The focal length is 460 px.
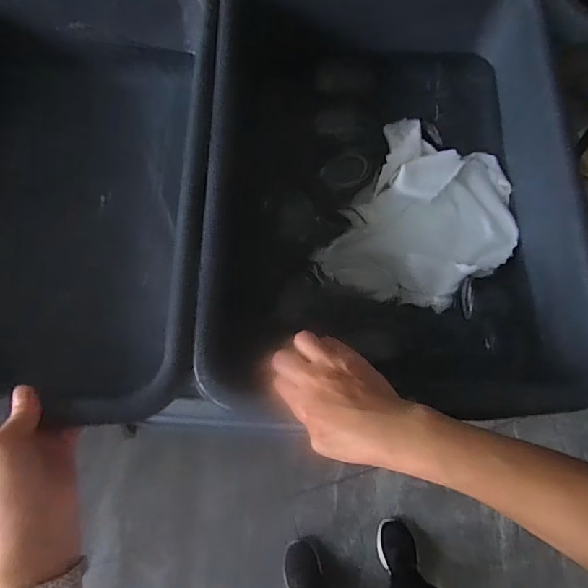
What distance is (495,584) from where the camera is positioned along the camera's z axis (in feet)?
4.040

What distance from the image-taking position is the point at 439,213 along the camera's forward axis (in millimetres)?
557

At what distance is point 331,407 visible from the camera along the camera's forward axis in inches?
13.55

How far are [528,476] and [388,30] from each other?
21.83 inches

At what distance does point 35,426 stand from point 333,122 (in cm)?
46.8

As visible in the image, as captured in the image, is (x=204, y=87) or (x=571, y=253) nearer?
(x=571, y=253)

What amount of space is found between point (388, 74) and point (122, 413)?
533 mm

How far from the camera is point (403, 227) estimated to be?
0.549 meters

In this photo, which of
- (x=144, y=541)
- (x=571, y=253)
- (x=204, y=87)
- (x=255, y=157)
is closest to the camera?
(x=571, y=253)

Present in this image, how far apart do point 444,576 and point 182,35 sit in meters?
1.364

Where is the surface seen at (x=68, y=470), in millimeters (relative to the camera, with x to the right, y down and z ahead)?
(-177, 140, 377)

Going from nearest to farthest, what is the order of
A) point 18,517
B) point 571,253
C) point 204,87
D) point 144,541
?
point 18,517 < point 571,253 < point 204,87 < point 144,541

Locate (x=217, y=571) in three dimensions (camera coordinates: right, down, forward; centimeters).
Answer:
(-20.5, 76.2, 127.9)

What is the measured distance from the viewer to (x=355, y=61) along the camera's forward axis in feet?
2.017

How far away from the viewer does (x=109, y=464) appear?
1.362 m

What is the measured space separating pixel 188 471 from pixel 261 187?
1.088 m

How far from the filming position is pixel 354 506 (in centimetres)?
128.8

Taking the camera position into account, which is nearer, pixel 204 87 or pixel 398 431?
pixel 398 431

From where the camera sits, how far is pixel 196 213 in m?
0.447

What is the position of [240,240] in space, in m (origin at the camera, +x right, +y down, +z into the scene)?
(-0.055, -0.057, 0.494)

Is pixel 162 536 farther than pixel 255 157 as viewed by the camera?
Yes

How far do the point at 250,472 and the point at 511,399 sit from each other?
1043 mm

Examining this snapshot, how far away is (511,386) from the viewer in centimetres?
45.3
